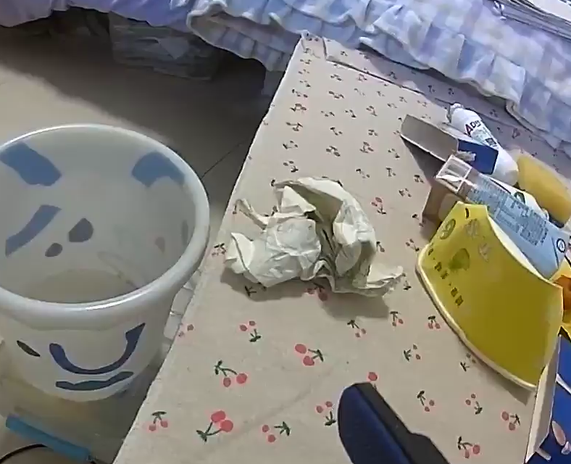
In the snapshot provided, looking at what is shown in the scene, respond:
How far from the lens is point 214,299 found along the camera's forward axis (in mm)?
247

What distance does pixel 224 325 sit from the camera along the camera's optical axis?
9.34 inches

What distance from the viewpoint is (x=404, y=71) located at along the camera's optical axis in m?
0.547

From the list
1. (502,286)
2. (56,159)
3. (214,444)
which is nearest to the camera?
(214,444)

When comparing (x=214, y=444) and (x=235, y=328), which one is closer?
(x=214, y=444)

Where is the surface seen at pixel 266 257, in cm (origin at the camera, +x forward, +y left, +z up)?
(25.1, 1.1, -1.4)

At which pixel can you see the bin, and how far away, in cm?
(80, 249), 41.8 cm

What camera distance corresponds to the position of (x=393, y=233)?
33.3 cm

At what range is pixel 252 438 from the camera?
0.646 ft

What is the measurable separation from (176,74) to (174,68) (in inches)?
0.69

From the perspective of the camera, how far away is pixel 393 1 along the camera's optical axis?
0.521m

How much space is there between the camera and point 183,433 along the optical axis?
0.189 m

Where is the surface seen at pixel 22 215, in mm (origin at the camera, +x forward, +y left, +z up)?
(342, 228, 17)

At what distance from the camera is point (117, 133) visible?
337 millimetres

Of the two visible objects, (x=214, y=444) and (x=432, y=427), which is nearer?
(x=214, y=444)

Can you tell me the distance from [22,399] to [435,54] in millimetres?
597

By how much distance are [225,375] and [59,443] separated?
22.3 cm
